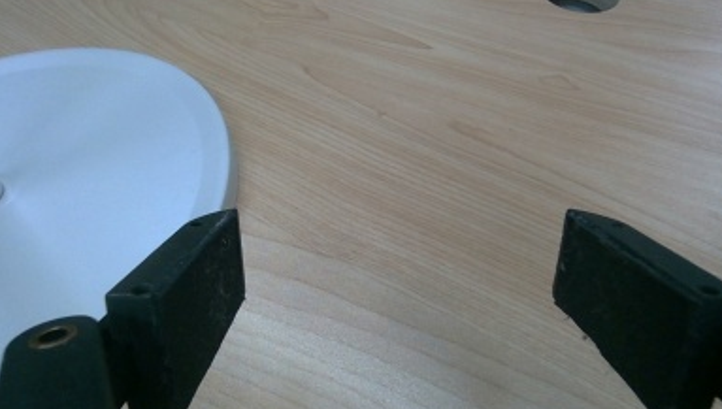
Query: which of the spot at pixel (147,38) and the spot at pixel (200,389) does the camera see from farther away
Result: The spot at pixel (147,38).
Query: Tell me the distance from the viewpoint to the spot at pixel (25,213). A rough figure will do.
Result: About 7 inches.
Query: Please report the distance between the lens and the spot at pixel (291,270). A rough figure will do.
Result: About 6 inches.
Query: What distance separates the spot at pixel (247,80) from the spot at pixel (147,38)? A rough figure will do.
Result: About 3 inches.
